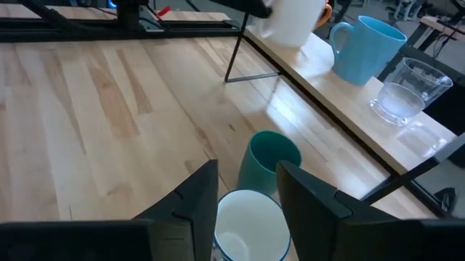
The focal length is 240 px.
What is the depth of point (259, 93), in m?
0.601
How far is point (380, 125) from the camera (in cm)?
36.8
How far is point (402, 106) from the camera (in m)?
0.365
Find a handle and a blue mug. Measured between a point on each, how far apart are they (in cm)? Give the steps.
Handle: pixel (343, 25), depth ≈ 41.3 cm
Blue mug: pixel (375, 40), depth ≈ 38.3 cm
Difference across the image ≈ 5.5 cm
Depth difference = 41.3 - 38.3 = 3.0 cm
Straight-line distance = √(difference across the image² + depth difference²) = √(5.5² + 3.0²) = 6.3 cm
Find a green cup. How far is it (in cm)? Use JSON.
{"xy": [272, 148], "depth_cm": 36.9}
